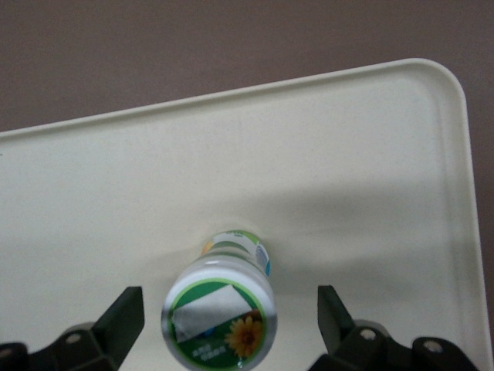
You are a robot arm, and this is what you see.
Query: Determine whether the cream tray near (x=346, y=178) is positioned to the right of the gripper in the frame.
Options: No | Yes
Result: Yes
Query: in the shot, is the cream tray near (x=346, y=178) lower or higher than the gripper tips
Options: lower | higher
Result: higher
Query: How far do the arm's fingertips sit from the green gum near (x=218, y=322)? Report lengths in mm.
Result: 21 mm.
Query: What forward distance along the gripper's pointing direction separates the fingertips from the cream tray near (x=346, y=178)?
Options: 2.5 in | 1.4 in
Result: 2.5 in
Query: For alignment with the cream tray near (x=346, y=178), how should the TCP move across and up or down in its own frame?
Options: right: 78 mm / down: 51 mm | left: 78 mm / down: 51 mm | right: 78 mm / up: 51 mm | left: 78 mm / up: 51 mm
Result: right: 78 mm / up: 51 mm
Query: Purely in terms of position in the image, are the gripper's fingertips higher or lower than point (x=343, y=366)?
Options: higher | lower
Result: higher
